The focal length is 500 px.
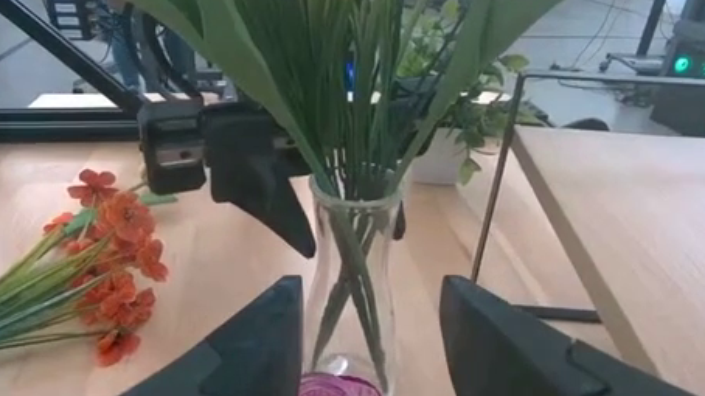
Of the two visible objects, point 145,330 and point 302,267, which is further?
point 302,267

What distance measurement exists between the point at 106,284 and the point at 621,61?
13.675ft

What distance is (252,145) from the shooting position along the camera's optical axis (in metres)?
0.265

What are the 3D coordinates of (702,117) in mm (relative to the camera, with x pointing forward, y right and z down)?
(3175, 2161, -496)

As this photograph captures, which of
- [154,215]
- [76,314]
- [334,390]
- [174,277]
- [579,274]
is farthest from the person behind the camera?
[154,215]

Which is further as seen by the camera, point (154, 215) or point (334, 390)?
point (154, 215)

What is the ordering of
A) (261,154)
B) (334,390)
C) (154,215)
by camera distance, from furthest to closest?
(154,215) > (261,154) > (334,390)

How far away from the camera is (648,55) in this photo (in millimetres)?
3670

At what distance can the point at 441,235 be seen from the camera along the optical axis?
0.469 m

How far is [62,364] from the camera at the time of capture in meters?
0.308

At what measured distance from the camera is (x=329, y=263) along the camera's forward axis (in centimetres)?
24.0

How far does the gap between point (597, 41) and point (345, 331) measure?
4.393 m

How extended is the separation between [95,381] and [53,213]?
0.225 m

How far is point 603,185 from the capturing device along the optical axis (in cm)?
24.5

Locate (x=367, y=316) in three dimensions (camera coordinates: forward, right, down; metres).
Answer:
(0.250, 0.007, 0.059)

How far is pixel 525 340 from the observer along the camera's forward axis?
74mm

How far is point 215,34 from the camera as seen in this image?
0.566ft

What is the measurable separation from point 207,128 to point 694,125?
372.3 centimetres

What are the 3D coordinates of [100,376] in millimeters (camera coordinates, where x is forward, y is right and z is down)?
(302, -158, 112)

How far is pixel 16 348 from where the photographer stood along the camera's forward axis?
31.6cm

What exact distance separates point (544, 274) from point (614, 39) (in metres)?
4.149

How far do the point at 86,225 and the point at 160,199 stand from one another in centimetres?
9.1
